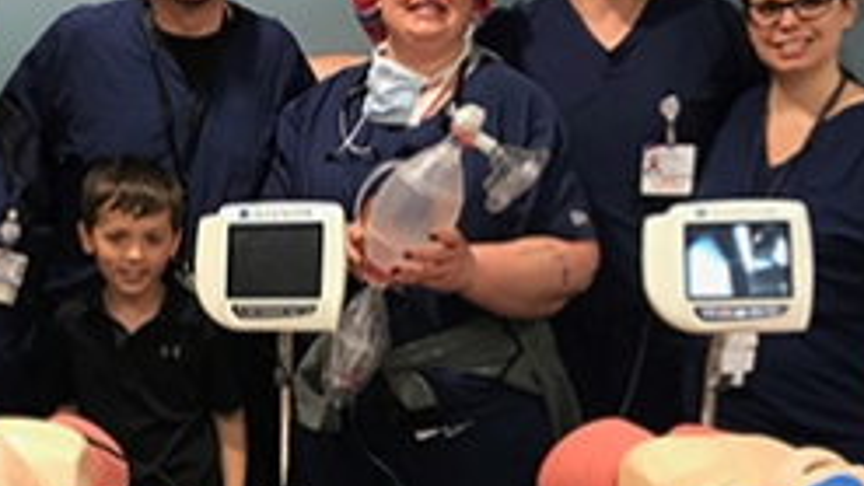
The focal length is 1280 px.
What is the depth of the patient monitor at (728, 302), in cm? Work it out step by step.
Edges: (710, 200), (710, 427)
Actual span ~ 34.3 cm
Apparent span = 427 - 200 = 227 px
Distance = focal length * actual span / apparent span = 1280 * 34.3 / 227 = 193.4 cm
